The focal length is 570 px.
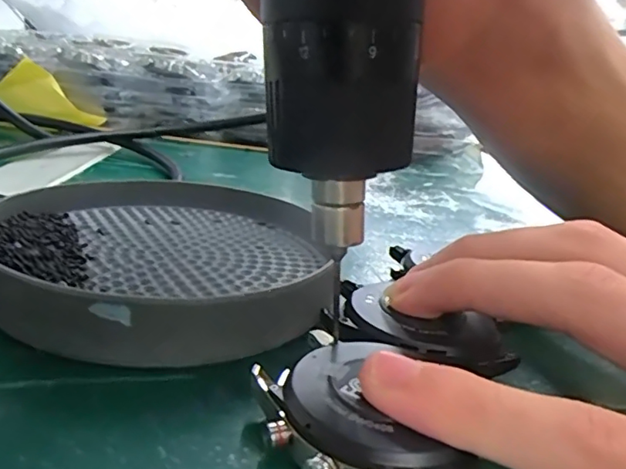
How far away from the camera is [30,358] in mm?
139

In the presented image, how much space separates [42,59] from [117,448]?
1.332 ft

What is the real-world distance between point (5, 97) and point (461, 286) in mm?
398

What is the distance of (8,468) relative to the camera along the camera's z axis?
0.103 m

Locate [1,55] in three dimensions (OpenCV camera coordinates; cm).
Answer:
(-24.4, -14.1, 43.7)

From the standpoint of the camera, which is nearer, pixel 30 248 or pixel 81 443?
pixel 81 443

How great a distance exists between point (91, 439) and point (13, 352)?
1.62 inches

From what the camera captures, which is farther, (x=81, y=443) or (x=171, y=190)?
(x=171, y=190)

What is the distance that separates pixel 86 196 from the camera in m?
0.222

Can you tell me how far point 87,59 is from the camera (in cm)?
43.0

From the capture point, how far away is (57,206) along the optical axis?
0.700ft

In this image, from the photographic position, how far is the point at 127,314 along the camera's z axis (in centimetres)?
13.2

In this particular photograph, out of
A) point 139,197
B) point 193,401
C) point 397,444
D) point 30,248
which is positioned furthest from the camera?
point 139,197

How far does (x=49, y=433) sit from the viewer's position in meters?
0.114

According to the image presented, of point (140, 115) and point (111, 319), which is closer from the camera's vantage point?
point (111, 319)

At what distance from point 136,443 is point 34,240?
0.295 feet

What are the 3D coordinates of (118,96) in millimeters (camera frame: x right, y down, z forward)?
(-150, -107, 434)

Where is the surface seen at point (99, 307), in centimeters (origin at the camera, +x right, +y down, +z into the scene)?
(-5.0, 1.7, 13.1)

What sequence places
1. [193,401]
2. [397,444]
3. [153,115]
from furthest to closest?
[153,115], [193,401], [397,444]

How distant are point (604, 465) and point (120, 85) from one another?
0.422m

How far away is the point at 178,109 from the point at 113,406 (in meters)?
0.347

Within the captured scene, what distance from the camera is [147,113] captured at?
0.439 metres

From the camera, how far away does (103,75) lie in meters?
0.431
